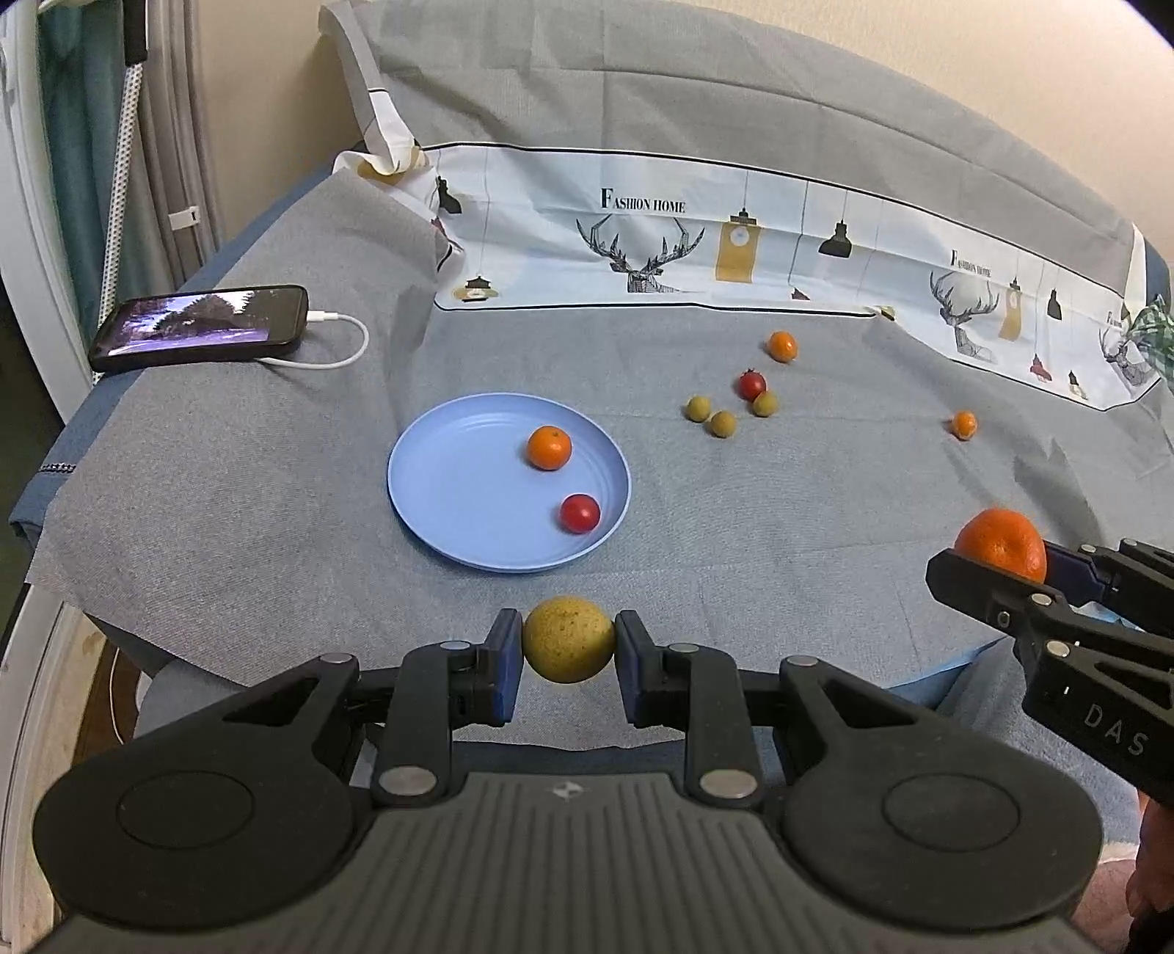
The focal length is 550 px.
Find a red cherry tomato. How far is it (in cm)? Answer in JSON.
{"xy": [580, 511], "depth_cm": 41.9}
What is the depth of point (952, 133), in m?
0.594
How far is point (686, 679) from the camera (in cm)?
10.1
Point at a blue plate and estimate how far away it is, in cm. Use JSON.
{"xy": [462, 485], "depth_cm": 44.3}
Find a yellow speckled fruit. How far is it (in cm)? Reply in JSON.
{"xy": [569, 637], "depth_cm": 13.2}
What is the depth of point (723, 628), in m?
0.390
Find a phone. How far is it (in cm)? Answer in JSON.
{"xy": [226, 323], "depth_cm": 29.7}
